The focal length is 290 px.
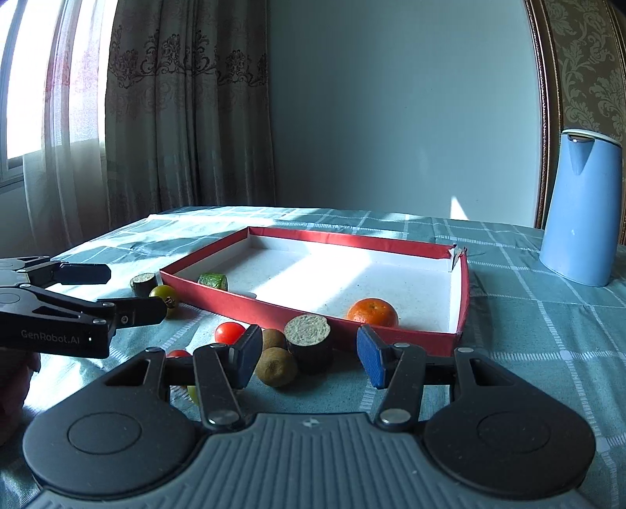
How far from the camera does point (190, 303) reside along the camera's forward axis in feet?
0.983

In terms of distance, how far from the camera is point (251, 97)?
127.3cm

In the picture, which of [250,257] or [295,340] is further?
[250,257]

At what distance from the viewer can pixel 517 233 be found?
513mm

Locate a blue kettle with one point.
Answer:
(581, 208)

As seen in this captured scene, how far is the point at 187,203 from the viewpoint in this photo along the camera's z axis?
1071mm

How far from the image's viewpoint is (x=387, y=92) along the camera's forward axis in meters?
1.005

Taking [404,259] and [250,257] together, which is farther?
[250,257]

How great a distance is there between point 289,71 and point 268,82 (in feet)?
0.455

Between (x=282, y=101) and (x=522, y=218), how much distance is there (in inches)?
46.69

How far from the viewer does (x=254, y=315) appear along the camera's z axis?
0.844ft

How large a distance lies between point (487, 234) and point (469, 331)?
36.7cm

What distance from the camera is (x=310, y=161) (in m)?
1.310

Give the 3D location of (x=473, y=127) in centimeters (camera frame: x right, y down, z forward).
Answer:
(59.3, -48.0, 86.0)

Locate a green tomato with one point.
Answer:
[164, 294]

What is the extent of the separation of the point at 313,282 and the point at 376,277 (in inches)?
3.04

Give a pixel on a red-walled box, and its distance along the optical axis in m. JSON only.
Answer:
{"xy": [464, 298], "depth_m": 0.240}

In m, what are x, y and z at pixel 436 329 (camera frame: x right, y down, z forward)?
(0.116, 0.062, 0.245)

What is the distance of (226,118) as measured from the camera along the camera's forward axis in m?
1.204
